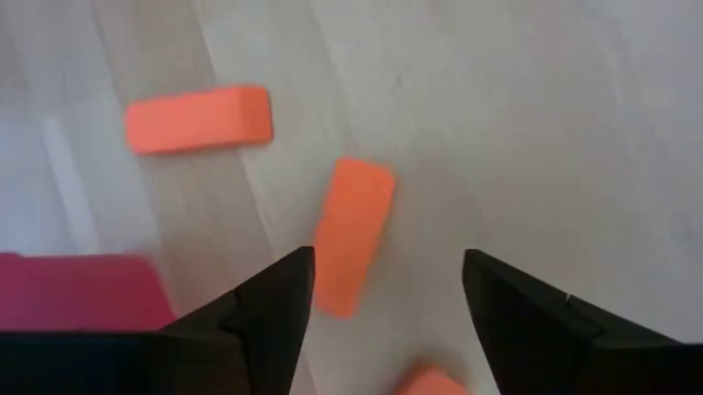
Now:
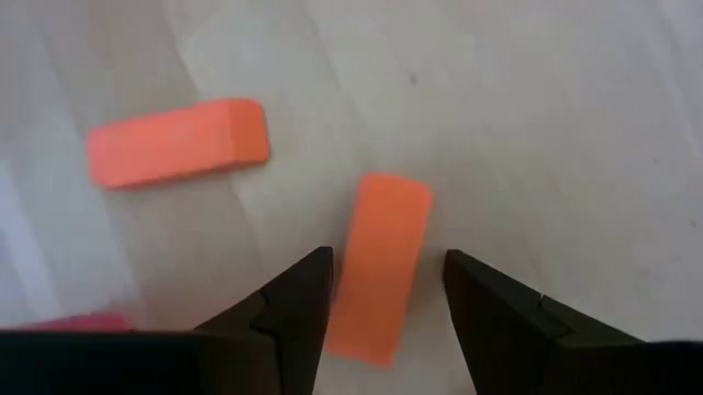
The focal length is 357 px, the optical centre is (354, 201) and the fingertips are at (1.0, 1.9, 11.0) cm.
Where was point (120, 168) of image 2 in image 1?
[150, 137]
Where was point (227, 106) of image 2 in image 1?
[239, 92]
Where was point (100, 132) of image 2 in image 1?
[136, 105]
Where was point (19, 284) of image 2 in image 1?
[69, 224]
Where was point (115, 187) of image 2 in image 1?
[146, 152]
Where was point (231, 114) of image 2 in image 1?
[241, 99]
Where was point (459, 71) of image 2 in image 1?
[439, 74]
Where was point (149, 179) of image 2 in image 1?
[173, 148]
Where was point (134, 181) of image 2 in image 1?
[161, 149]
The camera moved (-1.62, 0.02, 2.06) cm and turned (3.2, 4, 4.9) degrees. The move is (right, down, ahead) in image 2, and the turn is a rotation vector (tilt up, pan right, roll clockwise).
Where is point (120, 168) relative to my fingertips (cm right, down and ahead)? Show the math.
Same point in image 1: (150, 137)
Lens distortion: small
Corrected for the turn = (150, 137) rotated by (-3.2, -4, -4.9) degrees = (113, 174)
Shift in x = 113 - 120 = -7 px, too small to triangulate
Estimated depth ≈ 11.8 cm
Right of the camera ≈ -7.9 cm
Down from the camera ≈ -1.1 cm
From the fingertips = (right, down, depth) - fingertips = (-7.9, -1.1, 11.8) - (1.0, 1.9, 11.0) = (-8.9, -3.0, 0.8) cm
Between the fingers? no
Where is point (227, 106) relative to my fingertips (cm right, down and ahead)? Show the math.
Same point in image 1: (239, 92)
Lens distortion: small, but there's too little parallax to triangulate reliably
Estimated depth ≈ 11.3 cm
Right of the camera = (x - centre x) × depth / focal length = (227 - 354) × 11.3 / 357 = -4.0 cm
Down from the camera = (y - centre y) × depth / focal length = (106 - 201) × 11.3 / 357 = -3.0 cm
From the fingertips = (right, down, depth) - fingertips = (-4.0, -3.0, 11.3) - (1.0, 1.9, 11.0) = (-5.0, -4.9, 0.3) cm
Between the fingers? no
